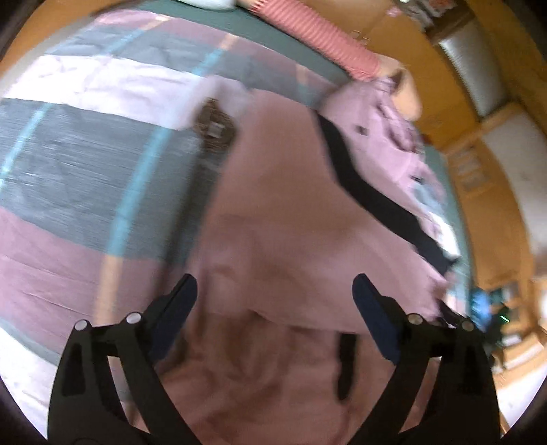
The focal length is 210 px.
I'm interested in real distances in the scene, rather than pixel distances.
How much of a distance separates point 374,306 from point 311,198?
10.9cm

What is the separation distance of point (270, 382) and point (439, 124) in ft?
5.255

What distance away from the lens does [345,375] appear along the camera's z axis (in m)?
0.167

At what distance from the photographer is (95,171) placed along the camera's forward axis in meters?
0.145

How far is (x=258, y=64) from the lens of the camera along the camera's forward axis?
0.344 meters

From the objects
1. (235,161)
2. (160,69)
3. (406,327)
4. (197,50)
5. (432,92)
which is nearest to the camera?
(406,327)

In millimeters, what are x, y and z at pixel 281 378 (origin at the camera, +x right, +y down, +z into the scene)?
(6, 123, 128)

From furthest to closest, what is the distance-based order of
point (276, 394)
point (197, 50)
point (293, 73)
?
point (293, 73)
point (197, 50)
point (276, 394)

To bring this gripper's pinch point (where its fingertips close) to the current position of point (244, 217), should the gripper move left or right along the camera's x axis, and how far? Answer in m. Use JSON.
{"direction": "left", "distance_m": 0.022}

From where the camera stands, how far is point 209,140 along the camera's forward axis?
8.50 inches

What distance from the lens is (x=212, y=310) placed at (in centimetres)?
13.3

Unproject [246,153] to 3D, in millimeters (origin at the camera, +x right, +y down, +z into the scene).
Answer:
(-24, -57, 179)

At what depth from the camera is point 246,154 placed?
0.179 meters

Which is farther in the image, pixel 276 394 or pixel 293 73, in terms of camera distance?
pixel 293 73

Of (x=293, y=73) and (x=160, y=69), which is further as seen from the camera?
(x=293, y=73)

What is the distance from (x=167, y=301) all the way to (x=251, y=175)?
0.400 ft

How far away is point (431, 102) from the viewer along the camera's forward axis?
869mm

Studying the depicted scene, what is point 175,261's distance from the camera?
0.161 meters

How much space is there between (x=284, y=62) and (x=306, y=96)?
0.138 metres

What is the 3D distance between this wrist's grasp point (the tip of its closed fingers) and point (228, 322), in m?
0.049

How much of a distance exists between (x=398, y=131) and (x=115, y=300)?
61.6 cm

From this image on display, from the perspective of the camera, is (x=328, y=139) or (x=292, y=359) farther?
(x=328, y=139)

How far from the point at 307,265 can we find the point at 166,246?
119mm

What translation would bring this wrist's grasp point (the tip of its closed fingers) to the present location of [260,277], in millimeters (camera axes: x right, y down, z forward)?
(-9, 8, 21)

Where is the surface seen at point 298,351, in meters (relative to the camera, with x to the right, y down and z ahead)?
(0.021, 0.112, 0.151)

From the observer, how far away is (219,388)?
0.102 meters

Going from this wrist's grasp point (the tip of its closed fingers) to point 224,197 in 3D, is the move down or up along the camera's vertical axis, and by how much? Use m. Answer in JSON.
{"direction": "up", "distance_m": 0.052}
